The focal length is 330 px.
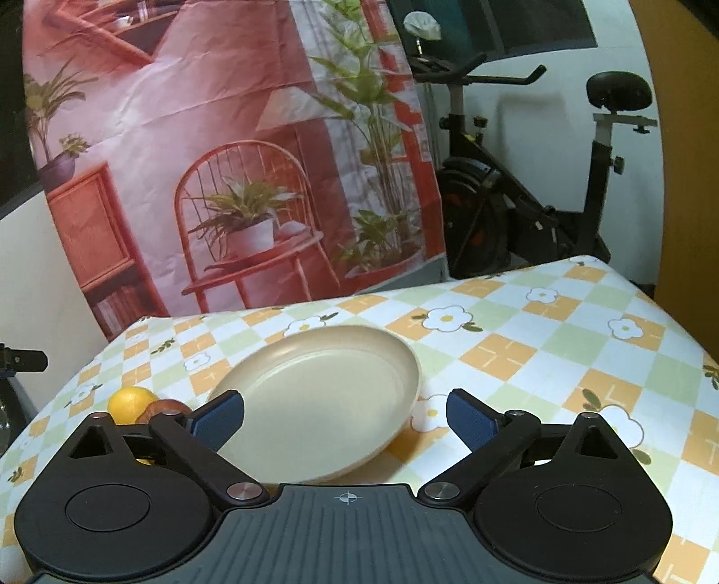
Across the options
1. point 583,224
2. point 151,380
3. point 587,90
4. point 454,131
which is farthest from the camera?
point 454,131

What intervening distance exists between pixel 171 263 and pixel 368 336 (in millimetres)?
729

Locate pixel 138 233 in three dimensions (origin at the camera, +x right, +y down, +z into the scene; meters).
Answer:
(-0.554, -0.217, 0.761)

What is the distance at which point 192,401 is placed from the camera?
0.34m

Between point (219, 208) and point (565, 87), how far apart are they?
1263 mm

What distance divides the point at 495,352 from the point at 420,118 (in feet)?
3.56

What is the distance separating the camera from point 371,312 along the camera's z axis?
1.384ft

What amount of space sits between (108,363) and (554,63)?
1587mm

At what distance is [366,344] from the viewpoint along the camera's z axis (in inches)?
13.03

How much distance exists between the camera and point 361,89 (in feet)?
3.05

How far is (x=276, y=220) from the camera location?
3.120 feet

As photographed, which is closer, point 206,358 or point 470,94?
point 206,358

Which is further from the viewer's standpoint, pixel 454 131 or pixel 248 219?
pixel 454 131

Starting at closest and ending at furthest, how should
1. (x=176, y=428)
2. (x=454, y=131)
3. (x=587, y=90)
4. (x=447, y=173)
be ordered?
(x=176, y=428) → (x=587, y=90) → (x=454, y=131) → (x=447, y=173)

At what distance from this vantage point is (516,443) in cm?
7.1

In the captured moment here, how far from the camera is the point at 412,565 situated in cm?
3.9

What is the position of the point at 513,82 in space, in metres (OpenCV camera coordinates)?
(0.641, -0.880, 0.928)

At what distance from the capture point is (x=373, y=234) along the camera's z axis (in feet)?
3.69

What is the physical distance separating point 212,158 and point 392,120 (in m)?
0.62

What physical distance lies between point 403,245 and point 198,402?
1001mm

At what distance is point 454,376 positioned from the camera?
10.94 inches

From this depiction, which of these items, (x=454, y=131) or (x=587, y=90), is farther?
(x=454, y=131)

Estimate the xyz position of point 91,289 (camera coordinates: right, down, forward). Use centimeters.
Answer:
(-69.5, -6.8, 72.8)
